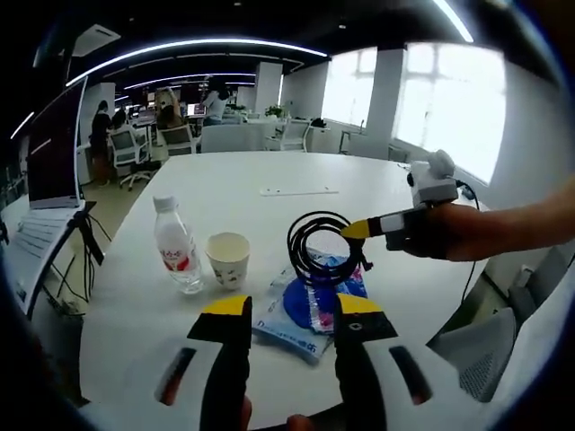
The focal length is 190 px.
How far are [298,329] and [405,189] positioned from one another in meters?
0.931

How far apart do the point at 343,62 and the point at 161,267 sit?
4862mm

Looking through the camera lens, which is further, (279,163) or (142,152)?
(142,152)

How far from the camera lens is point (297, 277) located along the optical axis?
1.054 ft

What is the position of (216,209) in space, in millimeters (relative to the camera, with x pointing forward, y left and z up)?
(498, 214, 13)

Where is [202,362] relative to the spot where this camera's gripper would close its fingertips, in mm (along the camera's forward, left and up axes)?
(-77, 31, -4)

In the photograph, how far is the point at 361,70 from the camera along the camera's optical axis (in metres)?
2.850

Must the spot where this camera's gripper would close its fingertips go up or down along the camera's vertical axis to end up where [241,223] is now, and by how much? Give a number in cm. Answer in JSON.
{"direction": "up", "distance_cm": 2.8}

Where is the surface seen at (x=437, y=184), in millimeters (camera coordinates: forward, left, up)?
(187, -184, 38)

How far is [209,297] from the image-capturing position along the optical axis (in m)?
0.268

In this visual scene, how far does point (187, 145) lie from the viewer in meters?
2.039

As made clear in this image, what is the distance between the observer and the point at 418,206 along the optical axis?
206 mm

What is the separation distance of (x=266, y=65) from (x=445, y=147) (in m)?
5.690

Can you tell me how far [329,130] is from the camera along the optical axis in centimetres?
350.8

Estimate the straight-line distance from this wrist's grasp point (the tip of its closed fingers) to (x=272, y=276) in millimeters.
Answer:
219

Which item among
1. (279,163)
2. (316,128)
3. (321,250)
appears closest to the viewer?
(321,250)

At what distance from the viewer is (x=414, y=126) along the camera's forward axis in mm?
2200

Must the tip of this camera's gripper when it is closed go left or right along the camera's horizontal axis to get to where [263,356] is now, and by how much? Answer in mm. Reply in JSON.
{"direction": "left", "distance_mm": 37}

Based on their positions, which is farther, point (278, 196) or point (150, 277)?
point (278, 196)

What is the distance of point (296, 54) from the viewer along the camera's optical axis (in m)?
3.975

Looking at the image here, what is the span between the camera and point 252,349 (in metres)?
0.206

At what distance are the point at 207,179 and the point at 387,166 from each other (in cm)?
125.3

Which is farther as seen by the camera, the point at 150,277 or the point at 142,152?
the point at 142,152

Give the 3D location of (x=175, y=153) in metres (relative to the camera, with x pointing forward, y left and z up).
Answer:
(2.051, 1.539, 0.801)

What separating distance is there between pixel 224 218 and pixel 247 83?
6.761m

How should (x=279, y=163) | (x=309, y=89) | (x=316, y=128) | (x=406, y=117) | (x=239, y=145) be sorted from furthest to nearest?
(x=309, y=89), (x=316, y=128), (x=406, y=117), (x=239, y=145), (x=279, y=163)

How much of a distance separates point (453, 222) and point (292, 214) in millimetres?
408
